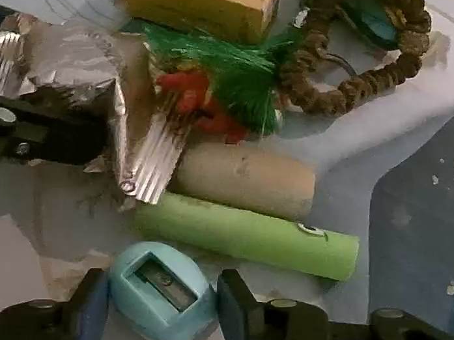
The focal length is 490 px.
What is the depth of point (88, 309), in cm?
9.9
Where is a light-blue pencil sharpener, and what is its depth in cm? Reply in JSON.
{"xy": [163, 304], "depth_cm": 12.6}
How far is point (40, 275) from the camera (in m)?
0.18
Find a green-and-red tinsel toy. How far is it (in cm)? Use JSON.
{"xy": [219, 82], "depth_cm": 18.9}
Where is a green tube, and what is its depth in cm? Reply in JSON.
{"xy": [245, 239], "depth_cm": 16.6}
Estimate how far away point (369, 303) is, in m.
0.16
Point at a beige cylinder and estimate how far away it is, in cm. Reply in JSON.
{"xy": [245, 177], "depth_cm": 17.3}
